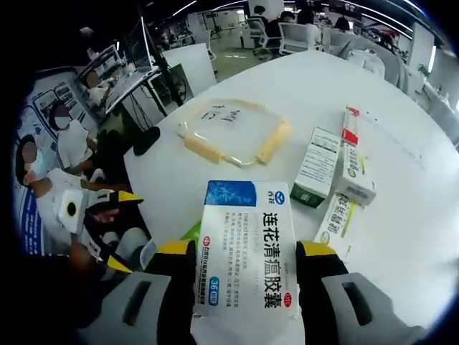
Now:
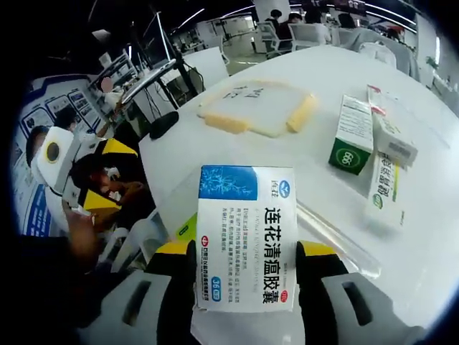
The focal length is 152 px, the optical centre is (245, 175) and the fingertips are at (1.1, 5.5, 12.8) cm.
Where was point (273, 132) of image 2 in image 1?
[243, 163]
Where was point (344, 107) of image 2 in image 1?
[312, 145]
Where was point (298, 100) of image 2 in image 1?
[271, 129]
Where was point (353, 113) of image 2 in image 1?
[319, 152]
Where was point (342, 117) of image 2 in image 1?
[306, 158]
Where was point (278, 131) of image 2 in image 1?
[248, 162]
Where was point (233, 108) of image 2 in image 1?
[210, 132]
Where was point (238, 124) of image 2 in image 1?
[213, 151]
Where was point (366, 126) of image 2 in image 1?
[328, 168]
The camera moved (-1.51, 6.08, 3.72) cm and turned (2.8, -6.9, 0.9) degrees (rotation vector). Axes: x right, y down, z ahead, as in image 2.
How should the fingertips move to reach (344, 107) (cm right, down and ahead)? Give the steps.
Match in image 1: (312, 145)
Lens distortion: too large to triangulate
Depth: about 17.0 cm
Right of the camera: about 14.4 cm
Down from the camera: about -9.8 cm
From the fingertips = (right, down, depth) - fingertips = (14.4, -9.8, 17.0) - (1.1, 5.5, 12.8) = (13.3, -15.3, 4.2) cm
Would closing now pinch that exact spot? no
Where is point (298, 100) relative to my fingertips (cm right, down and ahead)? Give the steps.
Match in image 1: (271, 129)
Lens distortion: too large to triangulate
Depth: about 25.9 cm
Right of the camera: about 10.4 cm
Down from the camera: about -14.5 cm
From the fingertips = (right, down, depth) - fingertips = (10.4, -14.5, 25.9) - (1.1, 5.5, 12.8) = (9.3, -20.0, 13.1) cm
Would closing now pinch that exact spot? no
